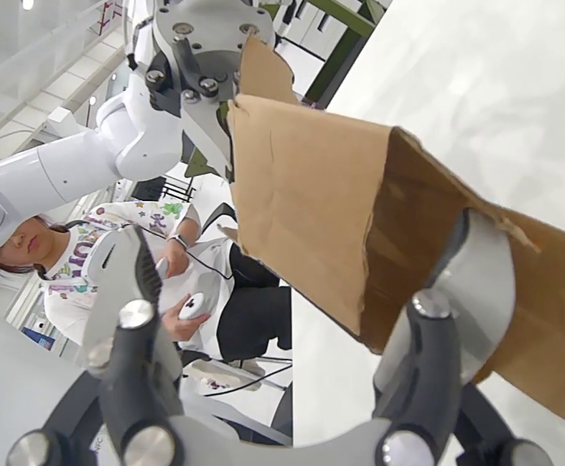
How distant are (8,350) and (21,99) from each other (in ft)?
22.562

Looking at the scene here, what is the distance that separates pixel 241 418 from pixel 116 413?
0.685 m

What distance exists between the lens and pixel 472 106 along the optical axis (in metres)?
0.278

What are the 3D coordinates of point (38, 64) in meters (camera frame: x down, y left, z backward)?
(-2.796, 4.098, -5.461)

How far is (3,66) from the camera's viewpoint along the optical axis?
16.116ft

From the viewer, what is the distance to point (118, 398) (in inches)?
2.66

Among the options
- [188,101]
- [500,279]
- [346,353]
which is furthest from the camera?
[346,353]

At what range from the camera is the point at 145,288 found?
0.096 meters

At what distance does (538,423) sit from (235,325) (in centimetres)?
81.7

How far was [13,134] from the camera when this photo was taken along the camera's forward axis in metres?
5.262

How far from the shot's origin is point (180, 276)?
0.995m

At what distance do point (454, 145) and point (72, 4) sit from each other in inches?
300.82

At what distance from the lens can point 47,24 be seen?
5403 mm

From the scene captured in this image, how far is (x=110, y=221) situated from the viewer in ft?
3.311

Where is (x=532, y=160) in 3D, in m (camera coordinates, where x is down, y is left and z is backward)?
(-0.048, -0.166, -0.215)

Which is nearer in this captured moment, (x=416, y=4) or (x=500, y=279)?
(x=500, y=279)

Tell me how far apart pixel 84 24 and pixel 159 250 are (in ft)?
23.054

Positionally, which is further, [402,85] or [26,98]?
[26,98]

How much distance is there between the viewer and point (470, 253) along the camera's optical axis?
0.083 m

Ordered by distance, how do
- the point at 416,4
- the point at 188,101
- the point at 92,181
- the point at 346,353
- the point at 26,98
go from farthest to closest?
the point at 26,98, the point at 92,181, the point at 416,4, the point at 346,353, the point at 188,101

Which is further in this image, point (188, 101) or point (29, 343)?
point (29, 343)

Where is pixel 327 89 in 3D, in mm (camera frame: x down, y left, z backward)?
(-467, -137, -1083)

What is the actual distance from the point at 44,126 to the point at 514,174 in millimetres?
6746
